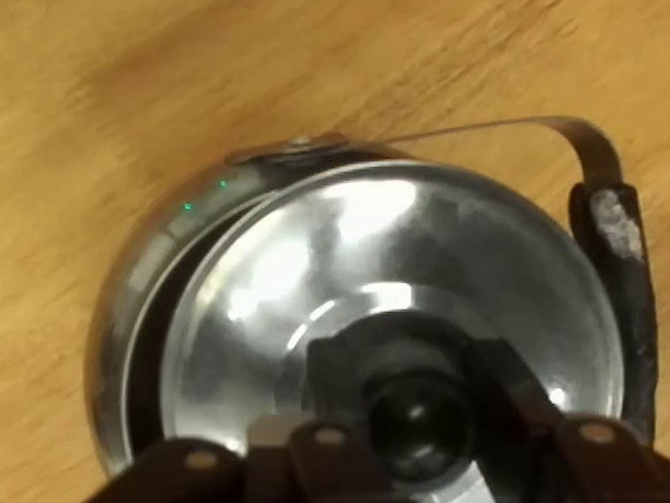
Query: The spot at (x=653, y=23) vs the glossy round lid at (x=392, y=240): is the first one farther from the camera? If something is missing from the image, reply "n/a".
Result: Yes
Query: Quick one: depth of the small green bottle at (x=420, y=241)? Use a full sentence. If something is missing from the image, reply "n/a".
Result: n/a
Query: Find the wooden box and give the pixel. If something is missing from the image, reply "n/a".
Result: n/a
